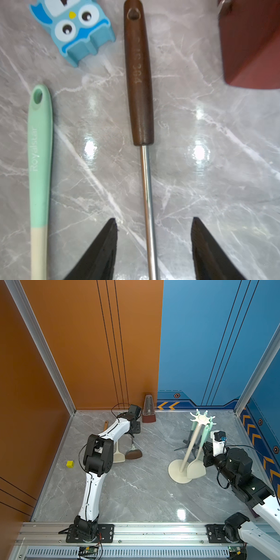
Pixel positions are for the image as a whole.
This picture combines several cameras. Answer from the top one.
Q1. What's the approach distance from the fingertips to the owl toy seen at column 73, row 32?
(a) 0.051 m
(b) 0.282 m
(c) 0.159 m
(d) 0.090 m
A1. d

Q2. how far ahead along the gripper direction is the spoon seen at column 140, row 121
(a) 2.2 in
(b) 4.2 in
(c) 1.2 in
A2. a

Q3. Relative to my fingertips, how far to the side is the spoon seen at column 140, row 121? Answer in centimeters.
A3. Left by 1.2 cm

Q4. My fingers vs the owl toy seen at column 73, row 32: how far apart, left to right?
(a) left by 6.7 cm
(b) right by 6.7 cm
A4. a

